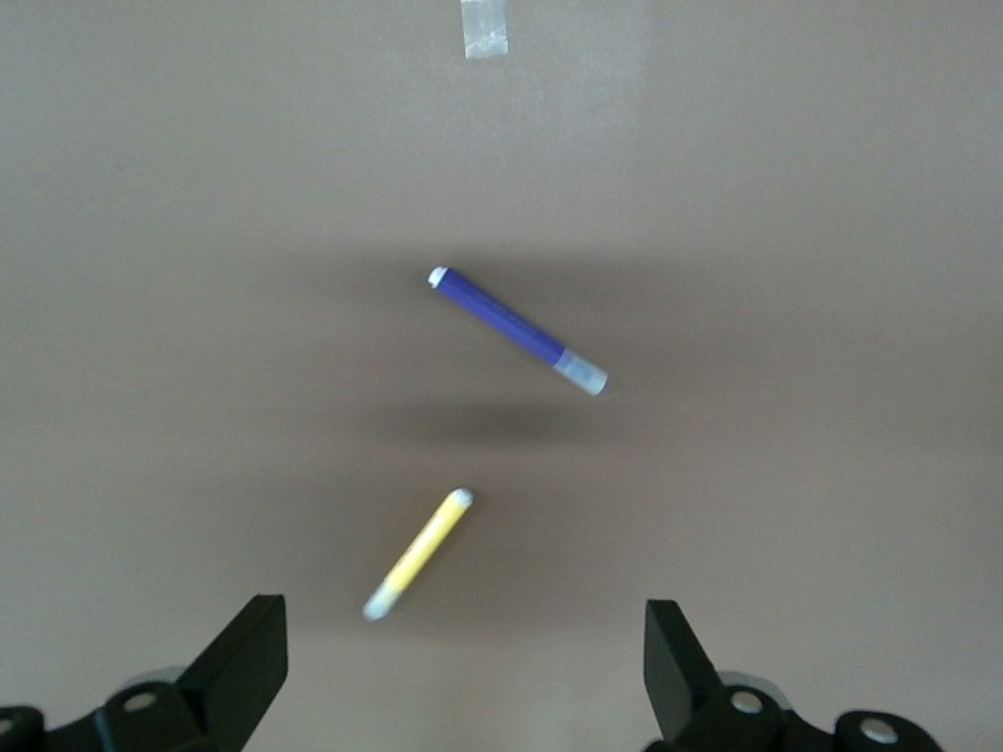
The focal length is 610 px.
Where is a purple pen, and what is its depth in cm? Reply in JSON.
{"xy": [447, 281], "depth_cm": 38.1}
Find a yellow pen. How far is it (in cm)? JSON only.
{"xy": [455, 505], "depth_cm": 43.4}
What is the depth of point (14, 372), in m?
0.41
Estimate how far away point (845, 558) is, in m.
0.45
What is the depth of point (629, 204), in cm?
36.7
